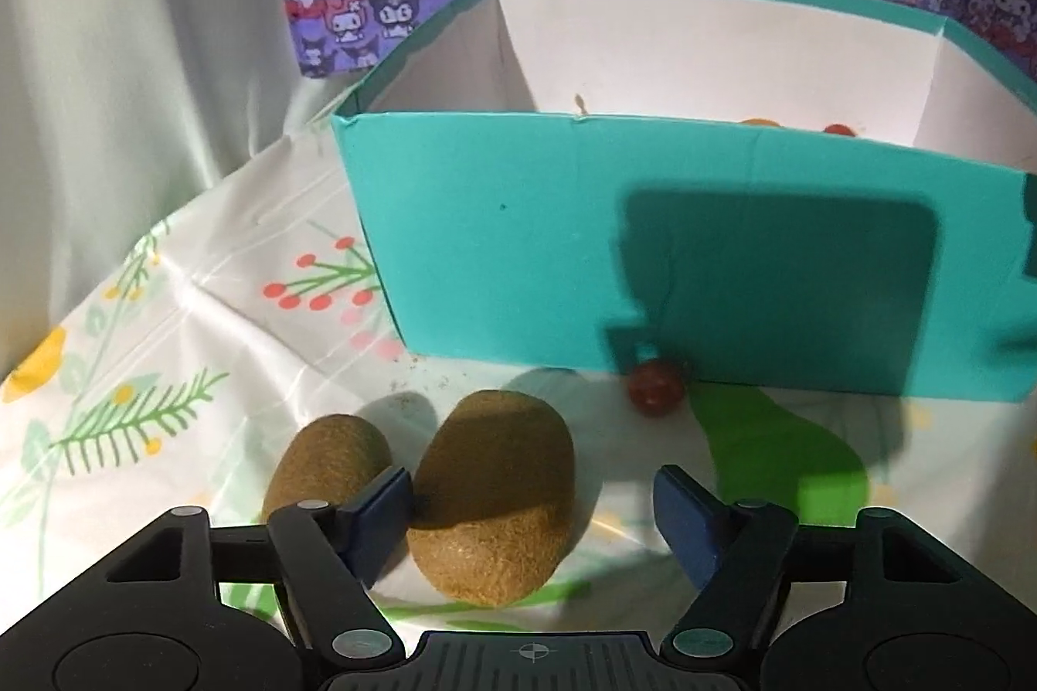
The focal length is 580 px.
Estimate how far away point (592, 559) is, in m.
0.173
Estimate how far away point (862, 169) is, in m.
0.137
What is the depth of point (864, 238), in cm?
15.4
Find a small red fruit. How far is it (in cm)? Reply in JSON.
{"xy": [654, 389], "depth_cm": 20.0}
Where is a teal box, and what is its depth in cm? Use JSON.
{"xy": [531, 244], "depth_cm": 18.3}
